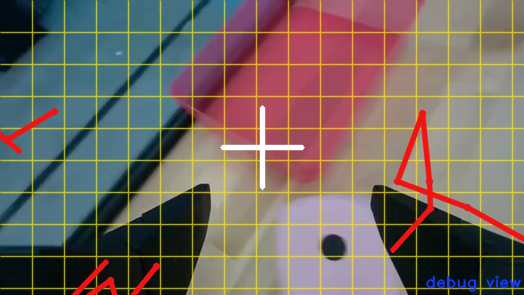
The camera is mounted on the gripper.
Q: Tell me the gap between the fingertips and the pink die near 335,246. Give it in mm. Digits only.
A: 82
